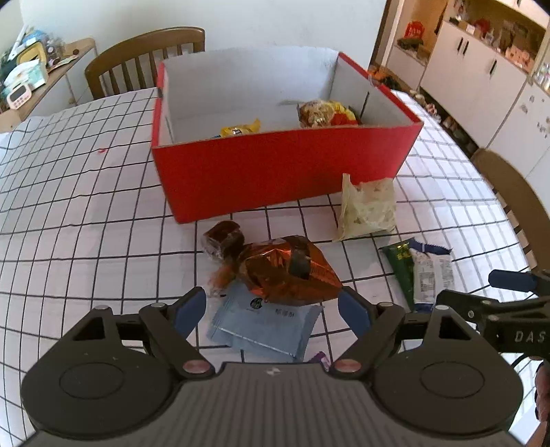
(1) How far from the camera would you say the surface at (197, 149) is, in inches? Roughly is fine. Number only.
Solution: 7
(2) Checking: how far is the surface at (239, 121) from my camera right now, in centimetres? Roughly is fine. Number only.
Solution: 37
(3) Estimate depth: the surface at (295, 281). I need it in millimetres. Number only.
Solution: 174
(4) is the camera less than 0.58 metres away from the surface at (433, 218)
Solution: yes
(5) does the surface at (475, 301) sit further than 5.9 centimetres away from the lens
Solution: yes
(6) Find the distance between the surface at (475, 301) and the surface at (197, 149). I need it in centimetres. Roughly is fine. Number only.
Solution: 23
